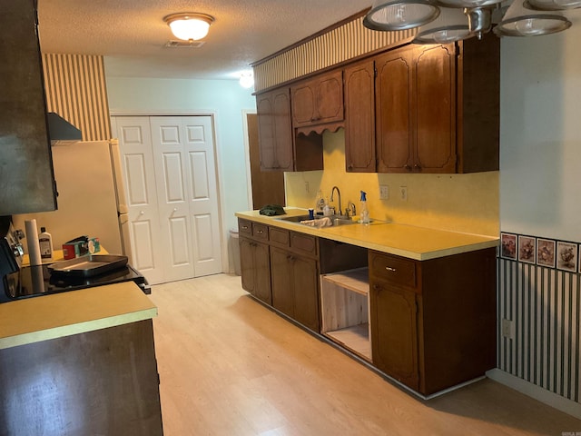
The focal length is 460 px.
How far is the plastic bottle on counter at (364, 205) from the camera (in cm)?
365.8
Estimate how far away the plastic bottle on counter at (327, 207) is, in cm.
413.7
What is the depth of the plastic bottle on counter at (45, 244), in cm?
325.2
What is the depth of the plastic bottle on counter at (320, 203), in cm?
440.6
